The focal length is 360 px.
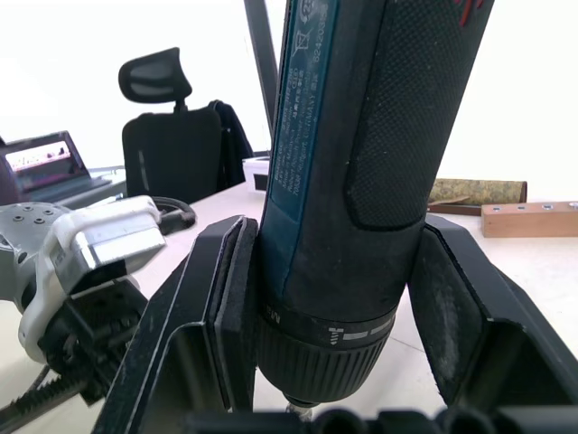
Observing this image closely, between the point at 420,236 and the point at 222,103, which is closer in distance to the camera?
the point at 420,236

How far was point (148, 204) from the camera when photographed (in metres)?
0.17

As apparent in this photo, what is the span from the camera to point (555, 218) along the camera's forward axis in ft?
1.37

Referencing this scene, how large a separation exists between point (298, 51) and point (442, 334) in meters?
0.06

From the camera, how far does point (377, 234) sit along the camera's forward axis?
69 mm

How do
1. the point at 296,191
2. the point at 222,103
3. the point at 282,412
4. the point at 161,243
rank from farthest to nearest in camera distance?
1. the point at 222,103
2. the point at 161,243
3. the point at 296,191
4. the point at 282,412

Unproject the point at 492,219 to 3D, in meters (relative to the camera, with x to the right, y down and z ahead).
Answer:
(0.257, 0.008, 0.445)

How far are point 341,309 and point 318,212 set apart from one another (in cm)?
2.4

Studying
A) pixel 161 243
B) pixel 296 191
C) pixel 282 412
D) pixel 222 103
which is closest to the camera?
pixel 282 412

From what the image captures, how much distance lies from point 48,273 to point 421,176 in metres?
0.17

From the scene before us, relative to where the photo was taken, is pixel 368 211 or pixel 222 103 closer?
pixel 368 211

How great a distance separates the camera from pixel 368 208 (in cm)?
6.6

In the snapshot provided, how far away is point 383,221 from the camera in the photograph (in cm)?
6.8

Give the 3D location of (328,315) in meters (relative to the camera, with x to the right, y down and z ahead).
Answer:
(0.008, 0.022, 0.077)

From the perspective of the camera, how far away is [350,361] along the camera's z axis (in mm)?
83

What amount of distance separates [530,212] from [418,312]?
43.7cm

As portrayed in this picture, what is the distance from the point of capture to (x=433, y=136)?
63mm

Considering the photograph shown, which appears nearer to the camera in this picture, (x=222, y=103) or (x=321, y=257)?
(x=321, y=257)

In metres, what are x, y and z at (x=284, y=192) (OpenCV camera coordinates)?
(-0.001, -0.004, 0.072)

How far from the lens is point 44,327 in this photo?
0.559 feet

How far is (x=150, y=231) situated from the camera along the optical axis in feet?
0.53
